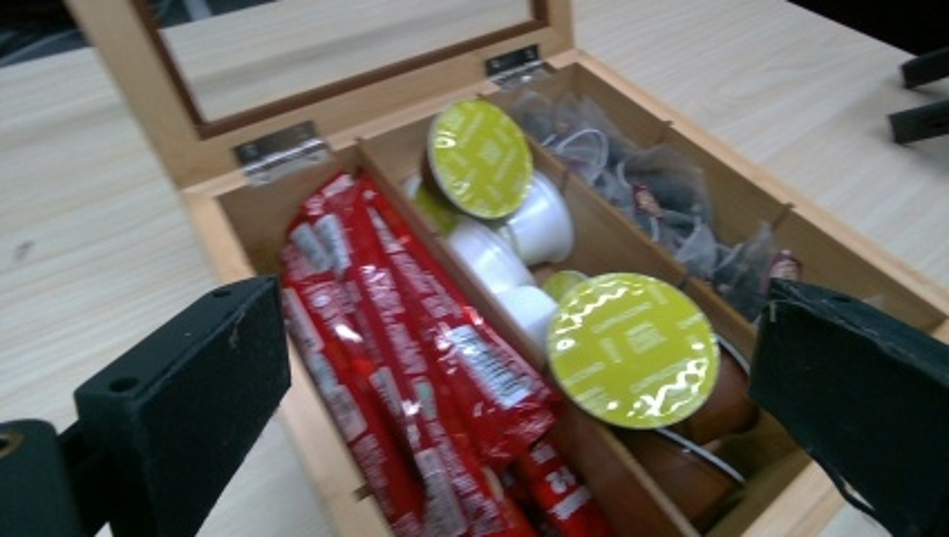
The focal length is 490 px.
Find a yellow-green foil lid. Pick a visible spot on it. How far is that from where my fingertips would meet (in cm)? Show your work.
Where the fingertips would meet: pixel (515, 300), depth: about 11.4 cm
Yellow-green foil lid: pixel (630, 336), depth: about 15.6 cm
Forward = object depth - fingertip depth = 15.6 - 11.4 = 4.2 cm
Right of the fingertips: about 4.0 cm
Down from the fingertips: about 1.4 cm
Straight-line distance = sqrt(forward^2 + right^2 + down^2) = sqrt(4.2^2 + 4.0^2 + 1.4^2) = 6.0 cm
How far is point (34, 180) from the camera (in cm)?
30.8
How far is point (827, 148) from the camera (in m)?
0.36
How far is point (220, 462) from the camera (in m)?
0.07
